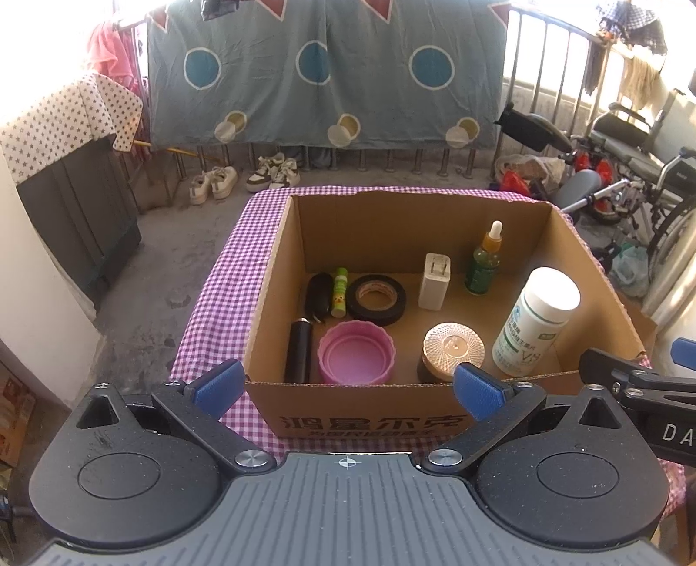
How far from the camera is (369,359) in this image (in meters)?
0.304

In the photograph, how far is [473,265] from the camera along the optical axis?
1.134ft

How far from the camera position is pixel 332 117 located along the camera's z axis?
1.329m

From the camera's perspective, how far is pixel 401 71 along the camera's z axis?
116.9 cm

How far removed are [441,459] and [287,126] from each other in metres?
1.535

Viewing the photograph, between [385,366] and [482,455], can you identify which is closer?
[482,455]

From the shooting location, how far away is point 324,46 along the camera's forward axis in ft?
3.573

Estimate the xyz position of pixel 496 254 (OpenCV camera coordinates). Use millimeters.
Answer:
(157, -35, 328)

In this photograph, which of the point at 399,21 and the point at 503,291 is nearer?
the point at 503,291

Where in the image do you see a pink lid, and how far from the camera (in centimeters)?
(356, 352), 31.0 centimeters

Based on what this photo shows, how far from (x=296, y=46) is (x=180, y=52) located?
54.1 centimetres

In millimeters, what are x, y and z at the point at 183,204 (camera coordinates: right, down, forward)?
(-781, -388, 1366)

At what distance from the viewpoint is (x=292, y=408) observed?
201mm

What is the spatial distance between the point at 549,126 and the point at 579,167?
0.474 m

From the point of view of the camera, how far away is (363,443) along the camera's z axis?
9.75 inches

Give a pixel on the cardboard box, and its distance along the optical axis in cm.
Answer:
(365, 425), 22.2 cm

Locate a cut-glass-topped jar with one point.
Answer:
(452,350)

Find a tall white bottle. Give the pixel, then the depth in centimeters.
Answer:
(533, 322), 24.2 centimeters

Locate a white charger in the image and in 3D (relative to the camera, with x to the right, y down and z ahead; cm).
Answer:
(433, 282), at (8.5, -0.5, 32.5)

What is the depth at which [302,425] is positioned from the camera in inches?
8.82

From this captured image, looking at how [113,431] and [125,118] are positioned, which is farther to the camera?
[125,118]

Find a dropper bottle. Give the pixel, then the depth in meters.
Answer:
(483,263), 0.333 meters

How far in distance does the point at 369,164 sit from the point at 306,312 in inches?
54.31
